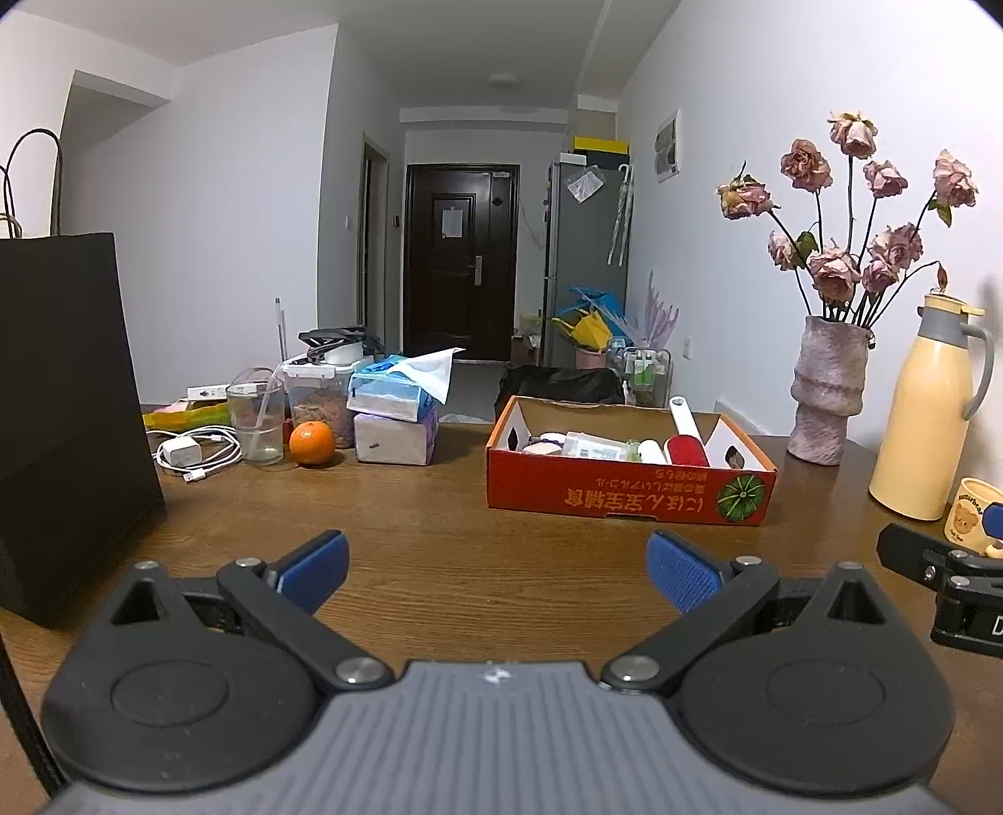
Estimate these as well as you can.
Pushing it toward the image centre, which direction does the charger near (182, 452) go: left or right? right
Drawing a vertical line through the lint roller near (684, 439), how many of the dark door near (461, 261) and the lint roller near (684, 439) lie strictly to its left in the picture: one or none? one
When rendering a z-buffer whose values increase with distance from the camera, which has the smaller value, the charger near (182, 452) or the dark door near (461, 261)? the charger
Would the lint roller near (684, 439) mostly fit inside a crop of the image's right half? yes
For an observer way out past the lint roller near (684, 439) and the dark door near (461, 261), facing the camera, which would be the foreground object, the lint roller near (684, 439) or the dark door near (461, 261)? the dark door
Would taping a card over the right half of the image leave the charger near (182, 452) mostly uncovered? yes
